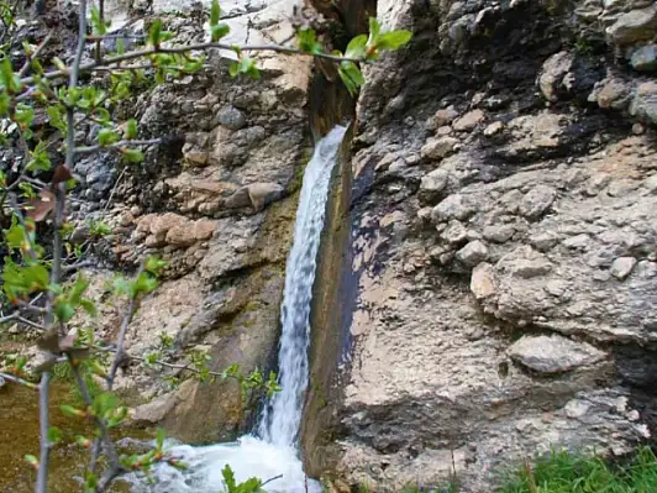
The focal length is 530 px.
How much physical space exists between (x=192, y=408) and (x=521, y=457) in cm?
320

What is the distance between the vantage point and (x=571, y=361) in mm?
2854

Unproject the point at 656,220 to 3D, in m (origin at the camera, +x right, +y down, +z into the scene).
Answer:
(1.69, -0.13, 2.79)

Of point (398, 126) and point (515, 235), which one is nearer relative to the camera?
point (515, 235)

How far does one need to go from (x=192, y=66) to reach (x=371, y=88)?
11.7 feet

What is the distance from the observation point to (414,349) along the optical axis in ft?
11.6

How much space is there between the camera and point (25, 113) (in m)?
1.09

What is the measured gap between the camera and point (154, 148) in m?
6.72

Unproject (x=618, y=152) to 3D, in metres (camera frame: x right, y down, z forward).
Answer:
(1.71, -0.56, 3.19)

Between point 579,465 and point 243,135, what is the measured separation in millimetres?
5084

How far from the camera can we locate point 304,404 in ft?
14.4

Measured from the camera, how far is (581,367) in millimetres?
2834

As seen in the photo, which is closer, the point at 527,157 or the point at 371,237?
the point at 527,157

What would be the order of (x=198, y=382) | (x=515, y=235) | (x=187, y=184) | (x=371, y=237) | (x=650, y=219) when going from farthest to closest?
1. (x=187, y=184)
2. (x=198, y=382)
3. (x=371, y=237)
4. (x=515, y=235)
5. (x=650, y=219)

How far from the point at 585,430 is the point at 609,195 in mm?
1298

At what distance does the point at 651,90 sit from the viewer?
305 cm

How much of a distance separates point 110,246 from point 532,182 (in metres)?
5.38

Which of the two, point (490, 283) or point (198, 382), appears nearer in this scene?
point (490, 283)

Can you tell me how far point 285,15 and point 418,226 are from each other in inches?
173

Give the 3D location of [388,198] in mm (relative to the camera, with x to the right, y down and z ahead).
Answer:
(482, -390, 4287)

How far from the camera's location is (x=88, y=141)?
23.4 ft

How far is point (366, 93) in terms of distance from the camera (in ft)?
15.4

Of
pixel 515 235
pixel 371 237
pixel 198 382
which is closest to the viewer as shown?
pixel 515 235
